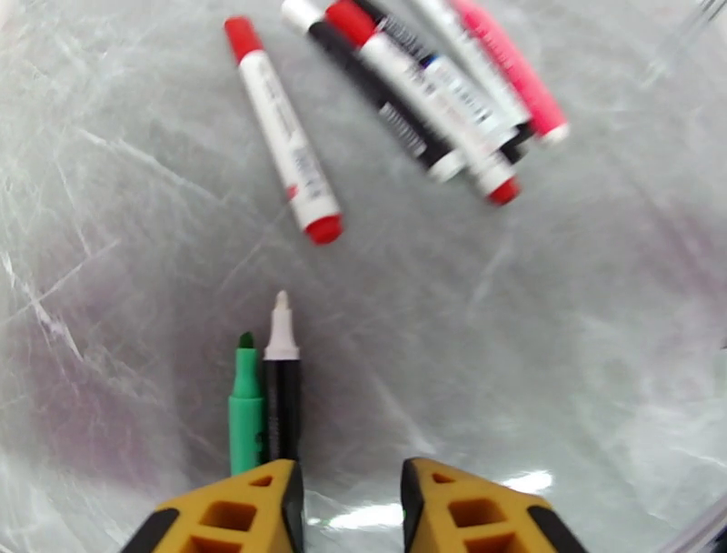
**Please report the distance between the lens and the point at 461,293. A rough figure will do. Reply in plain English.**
Maybe 16 cm.

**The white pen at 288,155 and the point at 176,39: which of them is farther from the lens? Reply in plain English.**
Probably the point at 176,39.

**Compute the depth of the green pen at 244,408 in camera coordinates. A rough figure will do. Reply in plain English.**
Roughly 14 cm from the viewpoint.

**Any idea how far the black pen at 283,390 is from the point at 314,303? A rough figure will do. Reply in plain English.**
~4 cm

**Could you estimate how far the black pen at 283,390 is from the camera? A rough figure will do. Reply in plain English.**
Depth: 14 cm.

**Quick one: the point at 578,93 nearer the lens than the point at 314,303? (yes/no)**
No

